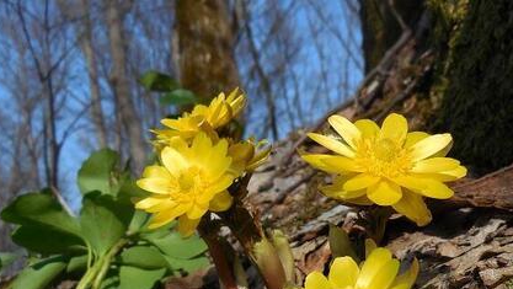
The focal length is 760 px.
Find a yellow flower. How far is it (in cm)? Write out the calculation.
Position in the image: (386, 165)
Endpoints: (304, 155), (463, 176)
Size in pixels = sqrt((463 - 304)^2 + (176 - 155)^2) = 160 px
Physical size: about 3.8 cm
Distance from the camera = focal length * physical size / size in pixels = 760 * 3.8 / 160 = 18.1 cm
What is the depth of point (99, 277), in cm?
26.6
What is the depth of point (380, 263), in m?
0.17
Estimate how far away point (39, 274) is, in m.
0.27
